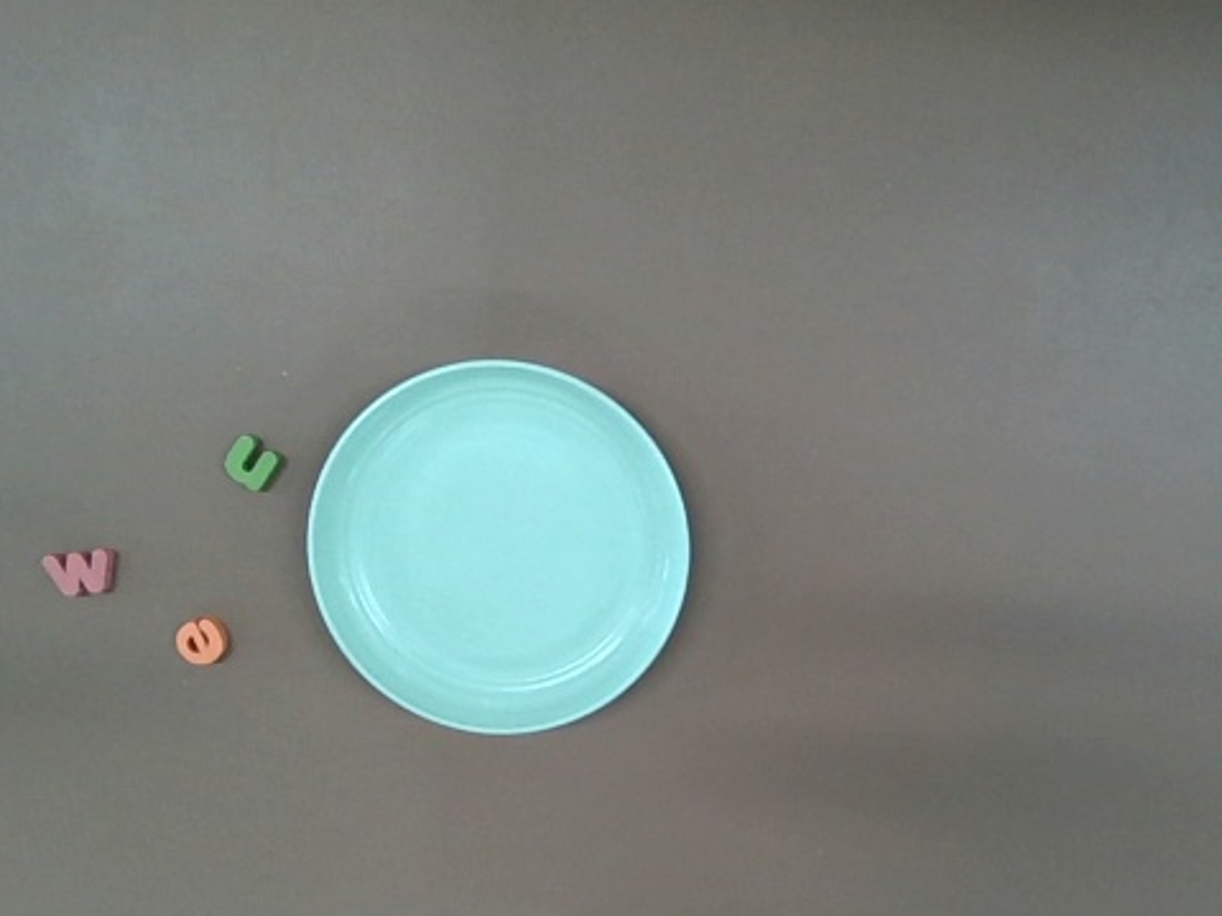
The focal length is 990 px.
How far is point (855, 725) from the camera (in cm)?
56.6
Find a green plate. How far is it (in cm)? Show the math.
Location: (501, 544)
Opposite edges: (307, 547), (690, 547)
Apparent size = 690 − 307 = 383 px
Actual size ≈ 19.9 cm
Depth = focal length × actual size ÷ apparent size = 990 × 19.9 ÷ 383 = 51.4 cm
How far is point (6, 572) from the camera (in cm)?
54.2
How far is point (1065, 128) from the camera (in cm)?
49.6
